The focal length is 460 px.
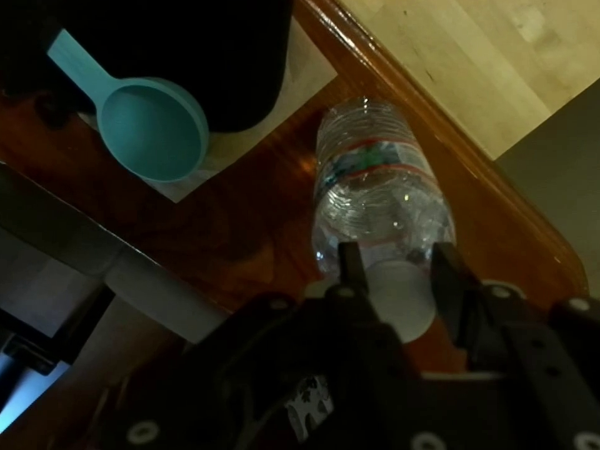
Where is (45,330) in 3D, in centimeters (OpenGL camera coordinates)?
(-96.0, -40.1, -175.5)

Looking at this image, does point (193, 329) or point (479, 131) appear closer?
point (479, 131)

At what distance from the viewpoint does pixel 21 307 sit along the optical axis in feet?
5.582

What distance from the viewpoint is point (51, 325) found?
68.63 inches

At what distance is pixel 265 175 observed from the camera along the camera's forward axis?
36.0 cm

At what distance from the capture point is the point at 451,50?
44.9 cm

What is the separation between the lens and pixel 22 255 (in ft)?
5.163

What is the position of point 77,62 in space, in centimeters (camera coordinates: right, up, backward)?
(-13.4, 9.8, -27.9)

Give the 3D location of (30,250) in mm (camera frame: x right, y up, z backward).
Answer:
(-904, -88, -1563)

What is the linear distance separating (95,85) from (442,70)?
0.328 metres

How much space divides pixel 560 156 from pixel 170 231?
2.727 ft

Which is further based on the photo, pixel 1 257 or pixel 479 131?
pixel 1 257

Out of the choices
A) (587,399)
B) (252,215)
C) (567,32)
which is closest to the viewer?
(587,399)

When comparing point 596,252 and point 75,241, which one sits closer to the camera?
point 596,252

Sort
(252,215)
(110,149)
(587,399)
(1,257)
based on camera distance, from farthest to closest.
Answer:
(1,257)
(252,215)
(110,149)
(587,399)

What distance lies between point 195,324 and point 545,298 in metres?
1.062

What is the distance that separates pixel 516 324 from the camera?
10.4cm

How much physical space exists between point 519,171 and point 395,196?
3.048 feet

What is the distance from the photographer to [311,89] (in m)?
0.320

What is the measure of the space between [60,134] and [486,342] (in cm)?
33.9

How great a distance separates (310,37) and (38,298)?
1710 mm

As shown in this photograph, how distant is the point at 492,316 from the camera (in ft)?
0.373

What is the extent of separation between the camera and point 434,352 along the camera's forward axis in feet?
1.586
